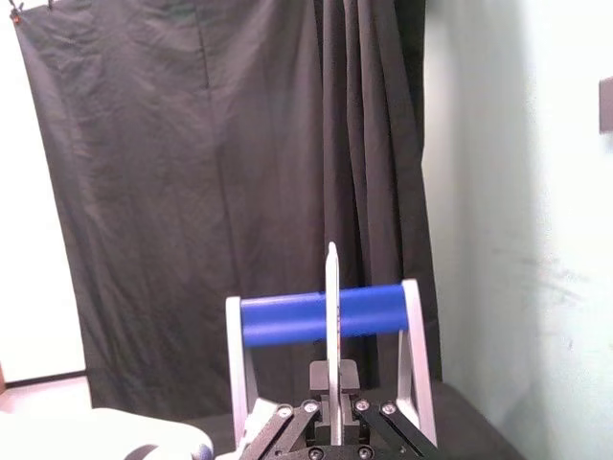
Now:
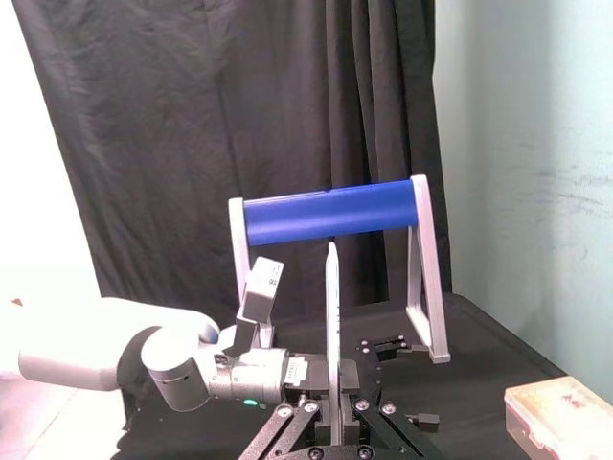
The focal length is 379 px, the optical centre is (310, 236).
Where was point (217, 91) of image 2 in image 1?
[217, 163]
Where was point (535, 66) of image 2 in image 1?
[517, 163]
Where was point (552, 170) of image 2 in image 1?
[535, 259]
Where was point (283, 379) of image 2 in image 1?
out of view
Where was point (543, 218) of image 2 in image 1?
[528, 304]
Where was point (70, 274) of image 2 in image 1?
[55, 333]
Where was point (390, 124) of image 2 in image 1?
[382, 211]
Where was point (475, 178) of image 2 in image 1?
[463, 255]
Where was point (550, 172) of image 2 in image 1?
[533, 261]
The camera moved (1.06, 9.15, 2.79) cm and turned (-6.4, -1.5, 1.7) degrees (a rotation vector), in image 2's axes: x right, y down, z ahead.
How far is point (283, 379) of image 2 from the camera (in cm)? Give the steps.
Same point in image 1: out of view, so can't triangulate
Estimated depth ≈ 38.2 cm
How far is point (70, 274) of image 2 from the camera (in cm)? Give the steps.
Same point in image 1: (55, 333)
Lens distortion: small
Corrected for the turn = (55, 333) rotated by (6.4, 1.5, -1.7) degrees = (77, 295)
Parallax in y = 295 - 274 = 21 px
Pixels from centre = 295 - 236 = 59 px
Depth = (focal length * move down - pixels from centre * move ahead) / parallax = (379 * 9.15 - 59 * 2.79) / 21 = (3467.85 - 164.61) / 21 = 3303.24 / 21 = 157.3 cm
